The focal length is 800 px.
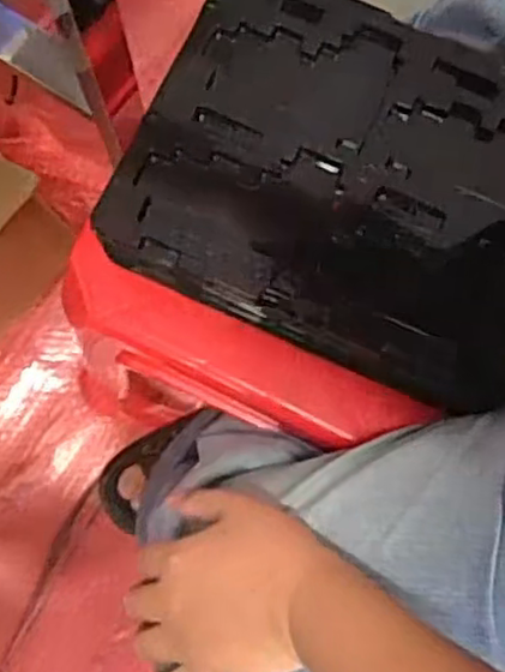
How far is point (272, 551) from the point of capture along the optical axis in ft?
1.405

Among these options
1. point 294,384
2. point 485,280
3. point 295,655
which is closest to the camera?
point 295,655

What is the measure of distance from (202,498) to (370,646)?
5.99 inches

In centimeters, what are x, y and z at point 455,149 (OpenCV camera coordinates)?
(13.4, -12.3, 51.9)

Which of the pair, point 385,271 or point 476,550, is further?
point 385,271

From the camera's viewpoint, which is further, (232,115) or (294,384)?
(294,384)

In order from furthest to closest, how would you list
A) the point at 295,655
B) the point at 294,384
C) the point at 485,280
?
the point at 294,384 > the point at 485,280 > the point at 295,655

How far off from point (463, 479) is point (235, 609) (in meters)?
0.149

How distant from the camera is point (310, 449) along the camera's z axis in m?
0.581

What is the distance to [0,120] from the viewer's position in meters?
0.976

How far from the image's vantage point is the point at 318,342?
53.8 centimetres

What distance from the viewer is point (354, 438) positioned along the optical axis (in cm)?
55.7

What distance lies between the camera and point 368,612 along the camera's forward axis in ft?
1.244

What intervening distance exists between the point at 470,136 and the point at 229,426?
0.279 meters

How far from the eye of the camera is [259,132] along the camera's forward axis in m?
0.515

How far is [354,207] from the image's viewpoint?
1.678 ft

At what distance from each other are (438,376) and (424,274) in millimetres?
65

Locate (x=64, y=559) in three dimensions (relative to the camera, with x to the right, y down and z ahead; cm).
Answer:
(-23.2, 27.4, 101.4)

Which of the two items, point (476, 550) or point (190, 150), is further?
point (190, 150)

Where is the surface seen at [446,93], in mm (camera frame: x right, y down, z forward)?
(129, -161, 520)

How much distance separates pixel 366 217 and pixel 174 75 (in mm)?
158

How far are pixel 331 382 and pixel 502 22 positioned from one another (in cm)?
34.0

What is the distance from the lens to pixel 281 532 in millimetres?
444
